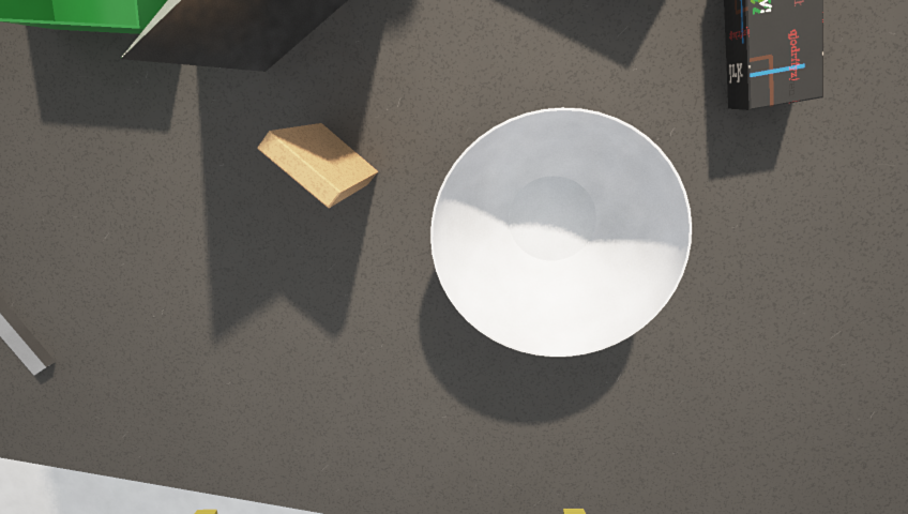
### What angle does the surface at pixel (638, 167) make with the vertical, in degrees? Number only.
37

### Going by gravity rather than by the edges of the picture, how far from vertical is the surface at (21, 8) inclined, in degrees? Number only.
0

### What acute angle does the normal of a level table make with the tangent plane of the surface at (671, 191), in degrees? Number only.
22

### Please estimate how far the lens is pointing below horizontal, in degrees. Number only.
72

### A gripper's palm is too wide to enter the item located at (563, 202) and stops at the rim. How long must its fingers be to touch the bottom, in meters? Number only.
0.053

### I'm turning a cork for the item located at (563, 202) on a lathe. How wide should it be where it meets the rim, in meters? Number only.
0.138

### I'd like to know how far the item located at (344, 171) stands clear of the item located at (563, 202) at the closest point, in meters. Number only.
0.046

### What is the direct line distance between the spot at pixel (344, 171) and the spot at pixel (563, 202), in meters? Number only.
0.138

